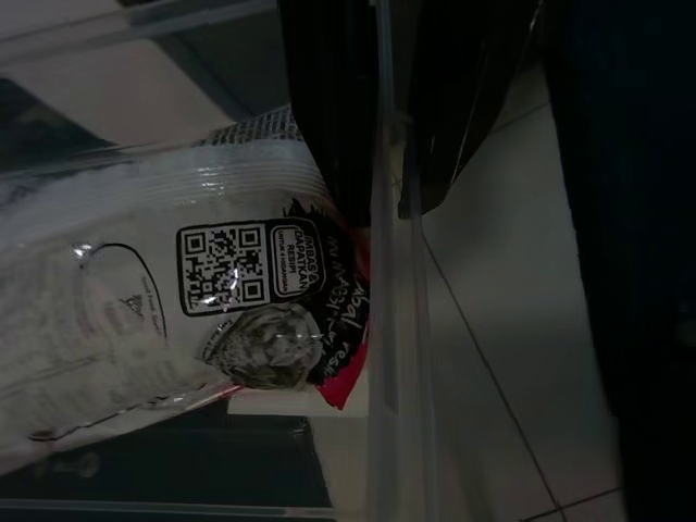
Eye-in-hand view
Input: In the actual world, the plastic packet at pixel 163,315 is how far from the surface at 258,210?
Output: Roughly 3.4 centimeters.
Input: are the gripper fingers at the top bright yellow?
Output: no, they're black
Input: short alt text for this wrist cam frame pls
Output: Gripper at a printed packet in a clear bin
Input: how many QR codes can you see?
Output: just one
